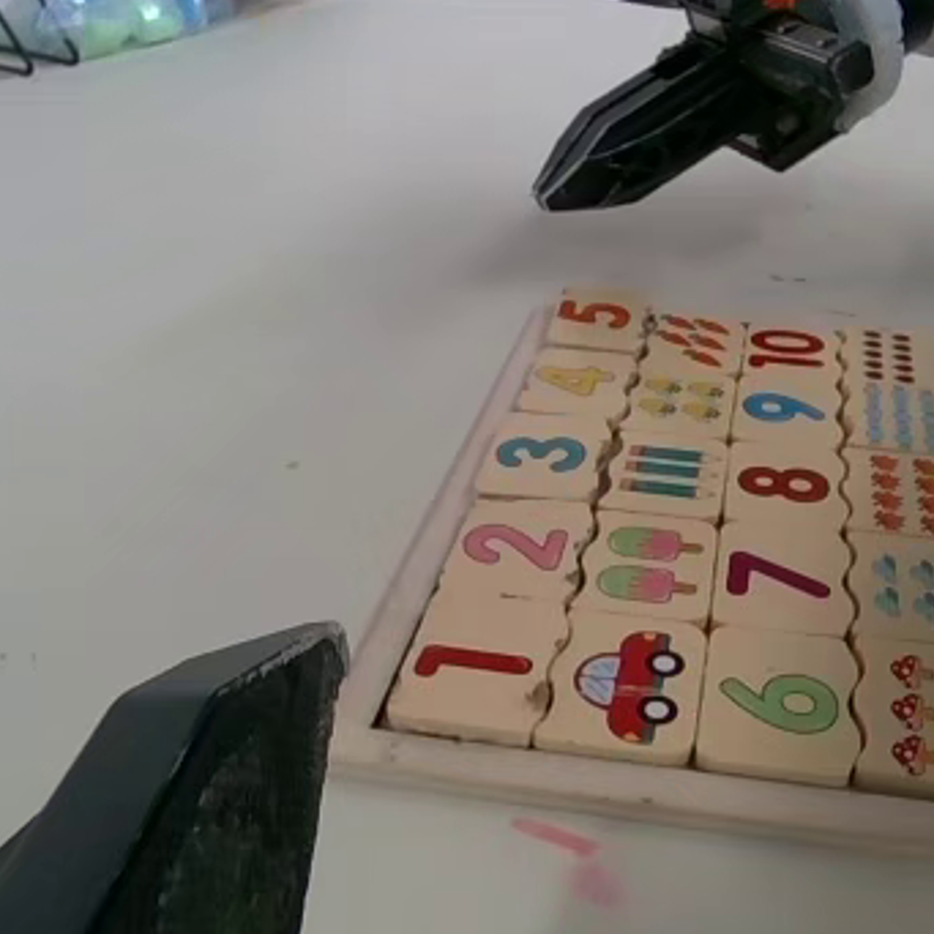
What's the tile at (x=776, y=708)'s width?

2.7 cm

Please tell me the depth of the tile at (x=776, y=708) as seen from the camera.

19.6 cm

